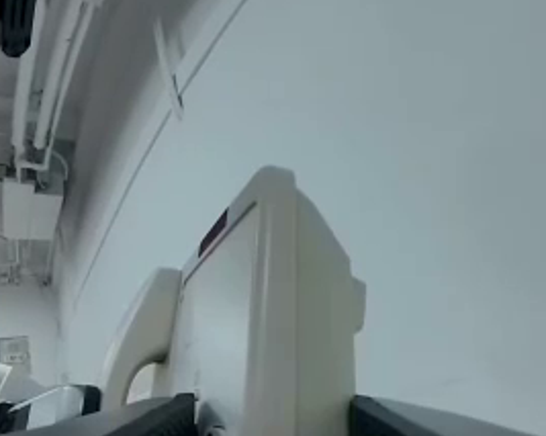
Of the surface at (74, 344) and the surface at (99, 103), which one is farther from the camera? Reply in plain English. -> My answer is the surface at (74, 344).
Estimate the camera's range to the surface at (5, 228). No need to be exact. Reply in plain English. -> Looks like 2.5 metres.
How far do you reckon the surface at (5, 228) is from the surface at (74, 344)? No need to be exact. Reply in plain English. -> Roughly 1.4 metres in a straight line.
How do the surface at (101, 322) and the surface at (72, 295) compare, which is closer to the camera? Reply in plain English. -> The surface at (101, 322) sits closer.
